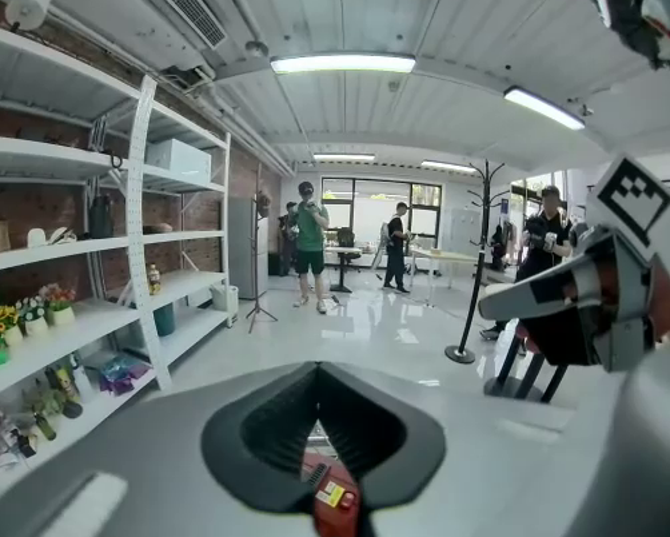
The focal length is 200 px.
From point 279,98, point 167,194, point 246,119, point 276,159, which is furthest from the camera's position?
point 276,159

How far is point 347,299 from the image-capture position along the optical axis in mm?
3001

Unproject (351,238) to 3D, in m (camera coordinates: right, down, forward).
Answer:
(0.422, -0.756, 5.047)

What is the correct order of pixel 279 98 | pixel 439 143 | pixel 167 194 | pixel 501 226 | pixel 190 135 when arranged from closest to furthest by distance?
pixel 190 135
pixel 167 194
pixel 279 98
pixel 439 143
pixel 501 226

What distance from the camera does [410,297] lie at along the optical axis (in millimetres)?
3259

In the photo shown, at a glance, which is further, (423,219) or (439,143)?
(423,219)

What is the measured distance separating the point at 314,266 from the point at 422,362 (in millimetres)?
1687

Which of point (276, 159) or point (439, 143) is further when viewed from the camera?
point (276, 159)

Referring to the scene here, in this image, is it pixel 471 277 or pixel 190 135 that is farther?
pixel 471 277

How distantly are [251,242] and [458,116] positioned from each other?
134.61 inches

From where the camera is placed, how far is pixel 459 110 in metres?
2.115

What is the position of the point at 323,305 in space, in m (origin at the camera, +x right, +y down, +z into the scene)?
(-0.143, 0.472, 2.557)

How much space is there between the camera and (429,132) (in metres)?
2.927

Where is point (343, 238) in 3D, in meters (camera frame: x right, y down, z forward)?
(0.220, -0.753, 5.023)

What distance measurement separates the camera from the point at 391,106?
230.0 centimetres

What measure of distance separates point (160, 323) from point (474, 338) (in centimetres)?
295.4

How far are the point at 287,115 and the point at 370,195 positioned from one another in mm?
3067

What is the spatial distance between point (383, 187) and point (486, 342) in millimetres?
4404

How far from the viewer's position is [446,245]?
16.427 ft

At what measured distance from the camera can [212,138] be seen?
4.342 ft

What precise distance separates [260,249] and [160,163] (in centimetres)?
180.6

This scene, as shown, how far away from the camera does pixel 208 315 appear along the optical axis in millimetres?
1719

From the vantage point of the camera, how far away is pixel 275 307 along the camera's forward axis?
98.36 inches
